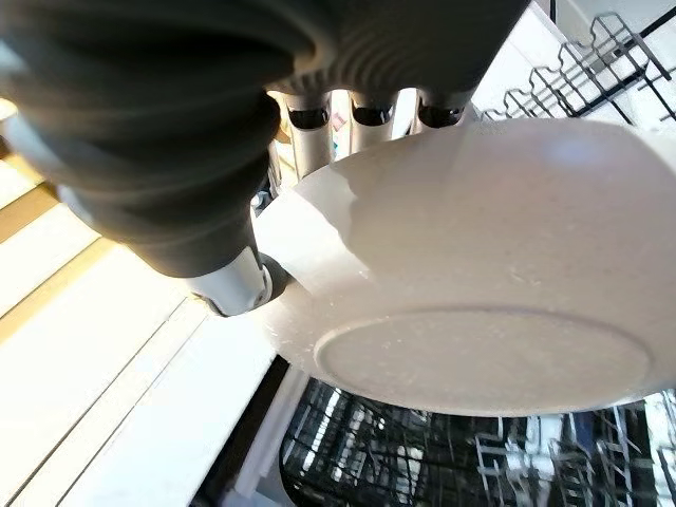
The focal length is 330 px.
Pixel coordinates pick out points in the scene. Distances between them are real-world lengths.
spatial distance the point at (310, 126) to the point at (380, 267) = 2.8 inches
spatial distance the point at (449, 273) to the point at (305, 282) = 1.7 inches
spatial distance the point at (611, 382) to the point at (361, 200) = 4.3 inches
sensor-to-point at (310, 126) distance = 5.1 inches
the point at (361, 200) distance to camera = 3.5 inches
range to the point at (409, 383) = 6.1 inches
